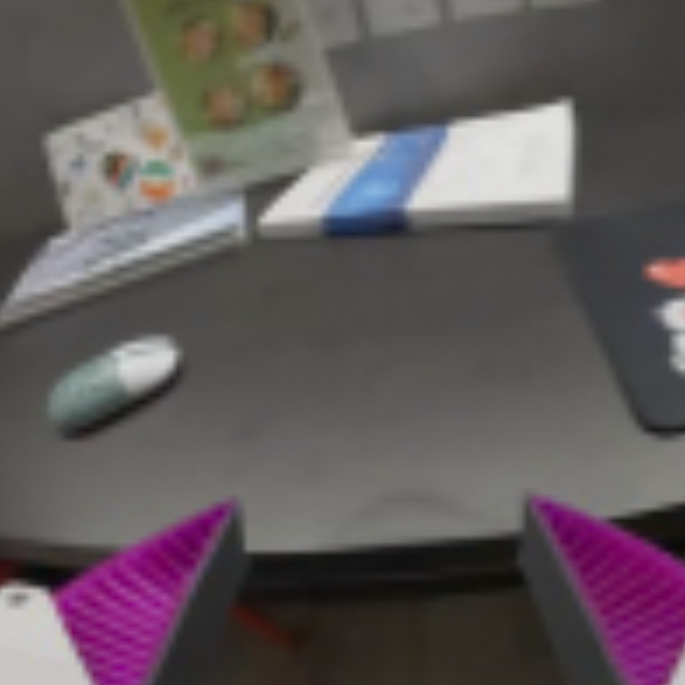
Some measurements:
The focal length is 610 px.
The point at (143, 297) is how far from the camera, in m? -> Depth: 0.574 m.
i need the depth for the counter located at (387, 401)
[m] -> Its depth is about 0.358 m.
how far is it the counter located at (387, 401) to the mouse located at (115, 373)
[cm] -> Around 19.7 cm, point to point.
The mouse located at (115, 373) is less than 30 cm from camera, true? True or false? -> False
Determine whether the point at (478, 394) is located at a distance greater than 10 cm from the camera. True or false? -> True
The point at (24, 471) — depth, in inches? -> Around 15.1 in.
